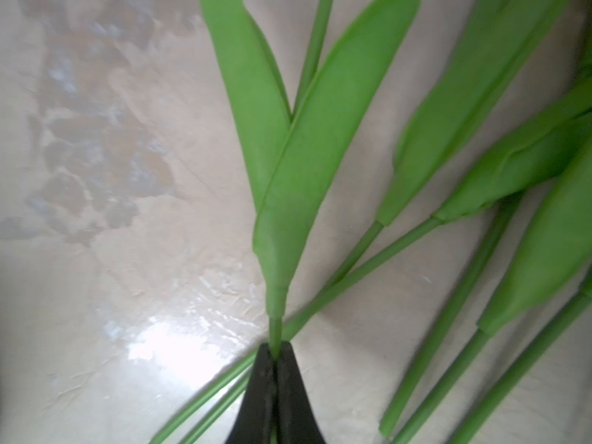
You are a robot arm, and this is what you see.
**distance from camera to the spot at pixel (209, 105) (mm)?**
about 128 millimeters

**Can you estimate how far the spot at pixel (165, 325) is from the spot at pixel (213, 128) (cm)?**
about 10.1 centimeters

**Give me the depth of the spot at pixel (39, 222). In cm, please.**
about 13.2 centimeters

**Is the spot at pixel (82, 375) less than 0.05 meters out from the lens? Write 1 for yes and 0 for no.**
0

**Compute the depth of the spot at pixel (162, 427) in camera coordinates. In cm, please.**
about 12.9 centimeters

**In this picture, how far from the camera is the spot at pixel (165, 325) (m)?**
about 0.129 meters

